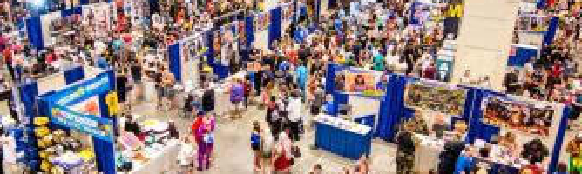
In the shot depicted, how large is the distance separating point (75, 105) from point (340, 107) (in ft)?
19.4

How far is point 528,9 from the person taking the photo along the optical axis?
19.8 metres

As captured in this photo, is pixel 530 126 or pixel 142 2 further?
pixel 142 2

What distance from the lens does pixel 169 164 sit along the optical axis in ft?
35.2

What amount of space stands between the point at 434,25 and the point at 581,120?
5.99 m

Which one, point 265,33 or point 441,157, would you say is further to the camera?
point 265,33

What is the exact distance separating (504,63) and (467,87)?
9.37 ft

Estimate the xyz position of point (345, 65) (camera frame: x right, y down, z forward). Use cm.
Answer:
(130, -55, 1346)

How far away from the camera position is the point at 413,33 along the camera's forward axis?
17.7m

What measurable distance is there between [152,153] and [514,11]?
8931mm

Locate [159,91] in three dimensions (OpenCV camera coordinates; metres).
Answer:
(-3.48, 0.12, 13.71)

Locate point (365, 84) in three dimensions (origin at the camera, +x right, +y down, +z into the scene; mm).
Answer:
(1607, -68, 12307)

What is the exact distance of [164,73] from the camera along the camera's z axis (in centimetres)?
1362

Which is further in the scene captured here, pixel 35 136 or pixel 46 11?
pixel 46 11

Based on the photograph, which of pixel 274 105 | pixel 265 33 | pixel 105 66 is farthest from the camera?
pixel 265 33

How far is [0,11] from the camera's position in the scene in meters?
20.0

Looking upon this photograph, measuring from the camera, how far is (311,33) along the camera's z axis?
755 inches

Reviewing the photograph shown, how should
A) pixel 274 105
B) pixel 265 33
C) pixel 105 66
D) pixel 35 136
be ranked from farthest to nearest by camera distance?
1. pixel 265 33
2. pixel 105 66
3. pixel 274 105
4. pixel 35 136

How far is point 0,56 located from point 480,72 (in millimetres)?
13075

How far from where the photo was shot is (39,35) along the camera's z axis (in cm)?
1726

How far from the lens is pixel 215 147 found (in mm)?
11958

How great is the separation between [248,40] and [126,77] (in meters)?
4.65

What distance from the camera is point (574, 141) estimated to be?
10716 mm
